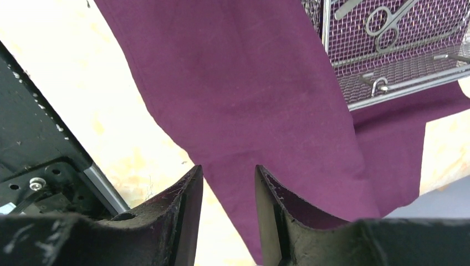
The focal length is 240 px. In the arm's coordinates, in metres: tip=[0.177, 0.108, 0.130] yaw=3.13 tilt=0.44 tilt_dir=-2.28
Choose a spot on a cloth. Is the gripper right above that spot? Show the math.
Cloth: pixel (232, 71)
Where the gripper would land: (197, 98)
Error right in the image ≈ 0.036 m
Error up in the image ≈ 0.026 m
Image right, in the arm's axes = (cos(yaw), sin(yaw)) = (cos(3.13), sin(3.13)) = (-1.000, 0.012)
Image up, in the arm's axes = (-sin(yaw), cos(yaw)) = (-0.012, -1.000)
Move = error right · image right + error up · image up = 0.036 · (-1.000, 0.012) + 0.026 · (-0.012, -1.000) = (-0.036, -0.026) m
New position = tip + move = (0.177, 0.108) + (-0.036, -0.026) = (0.141, 0.082) m
Distance to move = √((-0.036)² + (-0.026)²) = 0.044 m
Lined up (within 0.02 m)? 0.044 ≥ 0.02, so no
